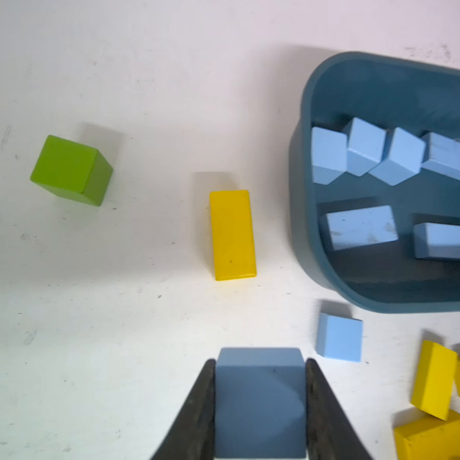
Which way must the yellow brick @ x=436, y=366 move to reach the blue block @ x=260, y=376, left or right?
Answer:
left
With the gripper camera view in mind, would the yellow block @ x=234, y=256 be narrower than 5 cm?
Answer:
yes
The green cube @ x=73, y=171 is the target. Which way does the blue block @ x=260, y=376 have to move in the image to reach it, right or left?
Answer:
left
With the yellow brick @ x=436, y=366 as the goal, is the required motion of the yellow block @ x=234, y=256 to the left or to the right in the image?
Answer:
right
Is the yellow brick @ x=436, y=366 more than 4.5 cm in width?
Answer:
no
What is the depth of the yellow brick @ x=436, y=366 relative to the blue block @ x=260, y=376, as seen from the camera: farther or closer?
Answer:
farther
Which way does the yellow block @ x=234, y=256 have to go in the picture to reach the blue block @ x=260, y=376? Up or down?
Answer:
down
